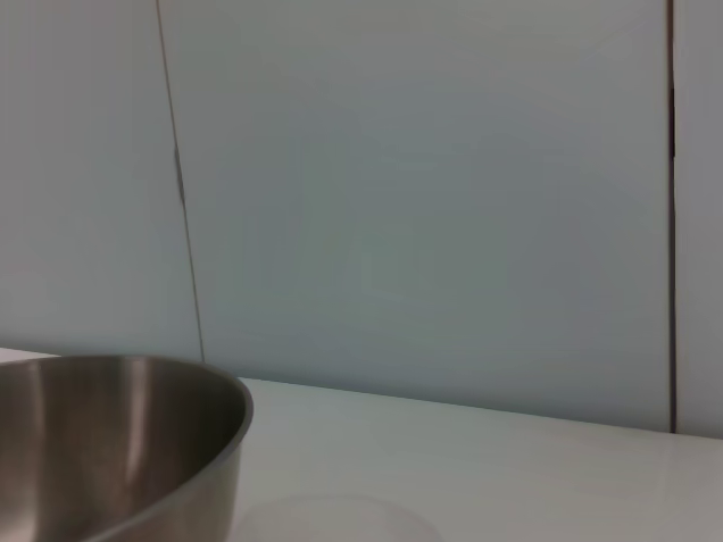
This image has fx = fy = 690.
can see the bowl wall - Yes.
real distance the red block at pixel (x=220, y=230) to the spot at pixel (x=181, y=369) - Not in frame.
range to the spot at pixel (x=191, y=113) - 0.590 metres.
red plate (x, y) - Not found.
